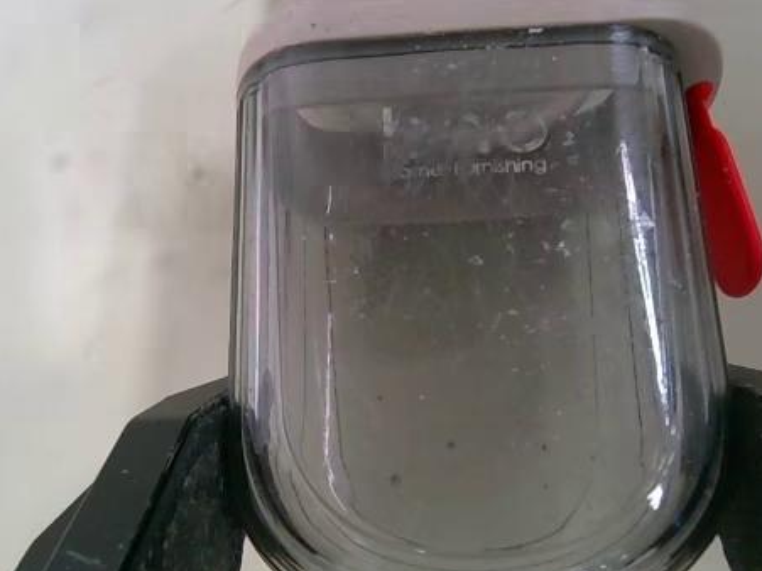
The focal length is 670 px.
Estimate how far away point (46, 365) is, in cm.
13.0
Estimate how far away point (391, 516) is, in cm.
8.3
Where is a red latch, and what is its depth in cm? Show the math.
Location: (725, 212)
Edges: (703, 84), (745, 294)
Apparent size = sqrt((745 - 703)^2 + (294 - 84)^2) = 214 px
True size ≈ 3.2 cm
Depth = focal length * true size / apparent size = 670 * 3.2 / 214 = 10.0 cm
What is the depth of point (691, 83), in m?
0.097
